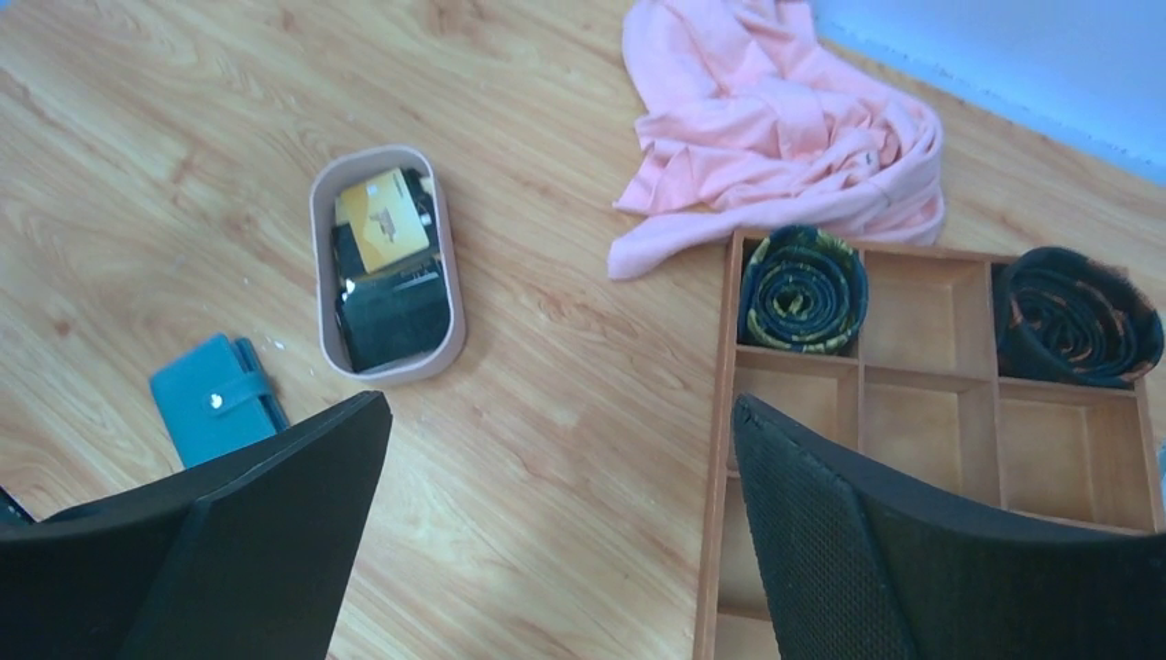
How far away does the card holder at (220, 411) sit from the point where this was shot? 44.3 cm.
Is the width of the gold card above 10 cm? No.
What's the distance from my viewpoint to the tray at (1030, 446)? 38.9 cm.
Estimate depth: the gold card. 48.4 cm.
